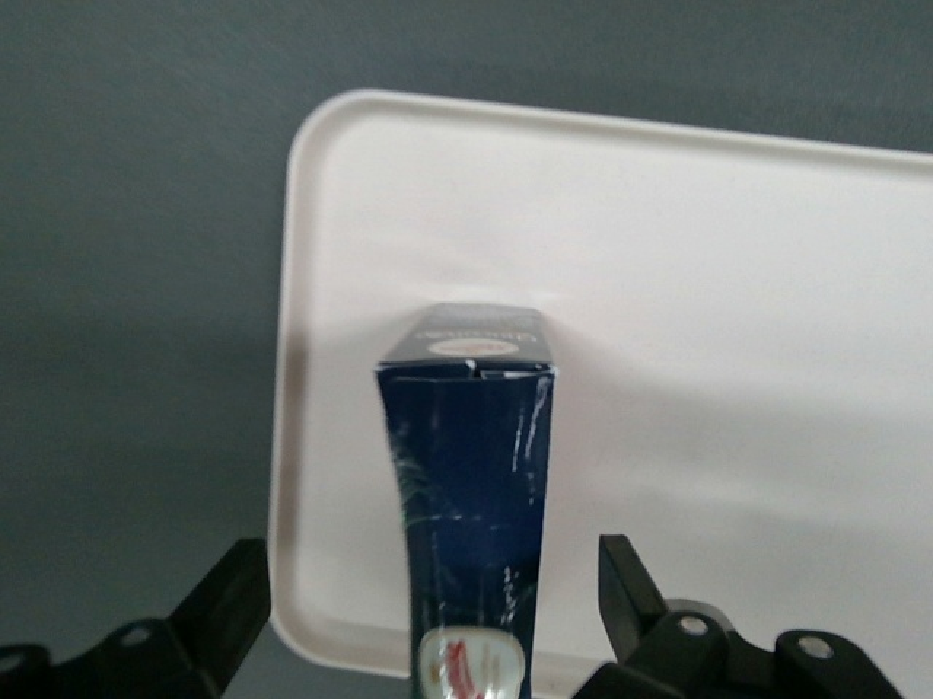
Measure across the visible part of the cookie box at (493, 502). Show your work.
Actual span ≈ 3.3 cm
Edge pixels: (401, 502), (544, 502)
Span in pixels = 544 - 401 = 143 px
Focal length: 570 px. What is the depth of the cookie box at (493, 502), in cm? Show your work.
Distance = focal length × actual span / span in pixels = 570 × 3.3 / 143 = 13.2 cm
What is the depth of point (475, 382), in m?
0.120
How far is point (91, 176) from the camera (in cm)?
22.6
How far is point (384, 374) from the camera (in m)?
0.121
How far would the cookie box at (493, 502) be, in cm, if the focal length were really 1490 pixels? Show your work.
Distance = focal length × actual span / span in pixels = 1490 × 3.3 / 143 = 34.4 cm
